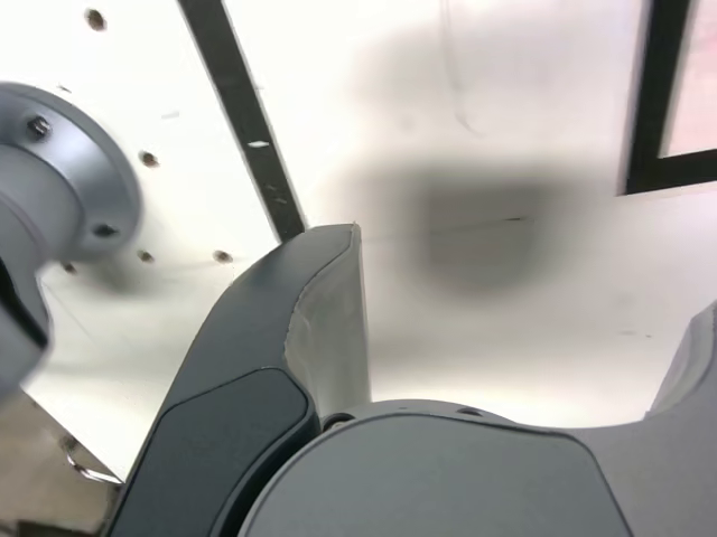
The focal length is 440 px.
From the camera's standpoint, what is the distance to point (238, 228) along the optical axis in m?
0.26

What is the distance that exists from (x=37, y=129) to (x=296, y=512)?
0.24m

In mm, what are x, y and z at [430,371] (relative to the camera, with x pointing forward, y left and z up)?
(327, -57, -77)

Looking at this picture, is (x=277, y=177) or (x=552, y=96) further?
(x=277, y=177)

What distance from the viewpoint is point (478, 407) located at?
13.77 inches

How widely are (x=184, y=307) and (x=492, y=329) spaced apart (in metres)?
0.21

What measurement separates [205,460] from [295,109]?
0.606 ft

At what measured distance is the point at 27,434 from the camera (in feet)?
5.89

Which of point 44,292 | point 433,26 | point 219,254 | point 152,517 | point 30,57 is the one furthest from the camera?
point 44,292

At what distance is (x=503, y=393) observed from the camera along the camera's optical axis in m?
0.34

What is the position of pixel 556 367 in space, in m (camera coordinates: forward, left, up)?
(0.314, -0.145, -0.071)

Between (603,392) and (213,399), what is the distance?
1.108 ft

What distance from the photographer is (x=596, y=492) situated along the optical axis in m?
0.05

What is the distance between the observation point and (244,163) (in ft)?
0.77

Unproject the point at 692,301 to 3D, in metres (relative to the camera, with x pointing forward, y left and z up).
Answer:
(0.267, -0.208, -0.020)

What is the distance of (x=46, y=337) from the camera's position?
21.8 cm

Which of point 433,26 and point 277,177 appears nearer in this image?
point 433,26

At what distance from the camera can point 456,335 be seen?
11.84 inches

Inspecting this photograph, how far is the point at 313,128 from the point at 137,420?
1.082 ft

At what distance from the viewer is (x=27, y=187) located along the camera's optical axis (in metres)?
0.20

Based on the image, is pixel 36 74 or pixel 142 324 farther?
pixel 142 324

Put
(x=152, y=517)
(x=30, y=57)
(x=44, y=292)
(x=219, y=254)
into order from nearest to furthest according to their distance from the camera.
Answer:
(x=152, y=517), (x=30, y=57), (x=219, y=254), (x=44, y=292)

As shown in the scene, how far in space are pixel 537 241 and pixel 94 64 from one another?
24.7 cm
